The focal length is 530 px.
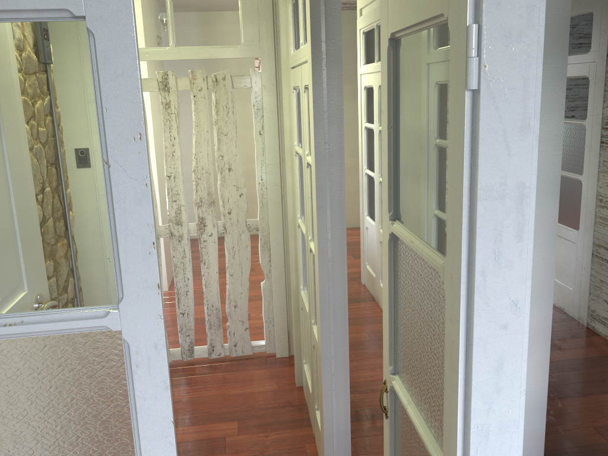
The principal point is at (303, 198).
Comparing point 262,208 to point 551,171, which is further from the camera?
point 262,208

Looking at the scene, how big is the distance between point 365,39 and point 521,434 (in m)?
4.26

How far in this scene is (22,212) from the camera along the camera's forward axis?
2.64 feet

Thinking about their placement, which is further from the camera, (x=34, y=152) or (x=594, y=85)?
(x=594, y=85)

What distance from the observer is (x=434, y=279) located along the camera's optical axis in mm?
1097

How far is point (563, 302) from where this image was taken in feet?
14.9

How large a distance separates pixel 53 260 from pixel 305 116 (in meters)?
1.85

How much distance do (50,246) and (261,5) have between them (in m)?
2.95

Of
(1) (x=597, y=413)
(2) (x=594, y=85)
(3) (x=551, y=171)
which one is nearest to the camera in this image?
(3) (x=551, y=171)

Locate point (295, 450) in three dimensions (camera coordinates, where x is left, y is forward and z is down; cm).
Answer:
(4, 291, 140)

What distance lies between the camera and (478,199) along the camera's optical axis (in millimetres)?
869

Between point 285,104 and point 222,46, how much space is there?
0.68m

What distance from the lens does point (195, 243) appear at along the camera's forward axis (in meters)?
7.06

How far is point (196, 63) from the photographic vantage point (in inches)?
271

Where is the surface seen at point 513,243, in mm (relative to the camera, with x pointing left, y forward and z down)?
(-355, 893, 76)

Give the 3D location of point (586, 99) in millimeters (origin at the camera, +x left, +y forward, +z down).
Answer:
(-2199, 4094, -772)

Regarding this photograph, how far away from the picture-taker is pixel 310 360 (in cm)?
295

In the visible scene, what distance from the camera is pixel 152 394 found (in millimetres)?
873

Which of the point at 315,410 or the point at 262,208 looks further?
the point at 262,208

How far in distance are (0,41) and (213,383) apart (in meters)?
3.24

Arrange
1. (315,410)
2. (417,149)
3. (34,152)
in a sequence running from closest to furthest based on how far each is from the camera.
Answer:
(34,152), (417,149), (315,410)

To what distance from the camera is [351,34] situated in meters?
7.05

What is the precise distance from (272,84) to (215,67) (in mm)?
3621
